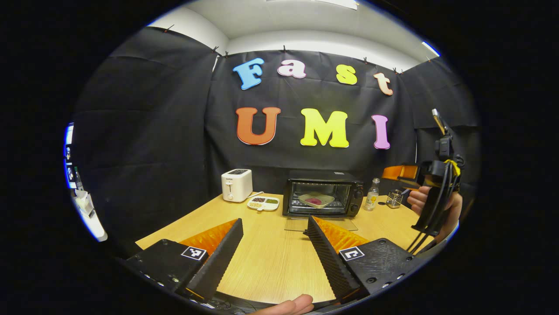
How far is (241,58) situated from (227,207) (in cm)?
125.1

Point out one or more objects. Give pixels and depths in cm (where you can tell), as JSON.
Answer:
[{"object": "small divided dish", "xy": [263, 203], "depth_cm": 65.1}, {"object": "wire holder", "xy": [394, 198]}, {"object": "pale plate", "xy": [315, 200], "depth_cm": 58.3}]

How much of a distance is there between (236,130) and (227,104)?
0.754 ft

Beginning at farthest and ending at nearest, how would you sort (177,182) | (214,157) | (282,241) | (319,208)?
(214,157) → (177,182) → (319,208) → (282,241)

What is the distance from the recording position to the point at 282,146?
0.90 metres

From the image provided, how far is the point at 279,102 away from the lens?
88.9cm

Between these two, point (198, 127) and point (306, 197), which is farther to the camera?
point (198, 127)

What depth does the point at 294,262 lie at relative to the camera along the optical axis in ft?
0.88

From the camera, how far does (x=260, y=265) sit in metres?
0.25

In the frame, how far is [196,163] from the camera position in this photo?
2.660 feet

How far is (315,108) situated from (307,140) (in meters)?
0.27

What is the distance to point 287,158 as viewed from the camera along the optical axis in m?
0.90

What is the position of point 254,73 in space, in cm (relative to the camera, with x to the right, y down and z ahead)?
(-17.8, -75.0, 86.6)

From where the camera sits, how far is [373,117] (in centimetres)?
79.6

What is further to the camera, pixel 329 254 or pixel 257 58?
pixel 257 58

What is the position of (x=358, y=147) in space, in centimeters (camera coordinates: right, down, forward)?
(54.3, -9.6, 82.7)

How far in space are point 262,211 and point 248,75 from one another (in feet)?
3.44

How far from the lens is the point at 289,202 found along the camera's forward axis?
0.55 m
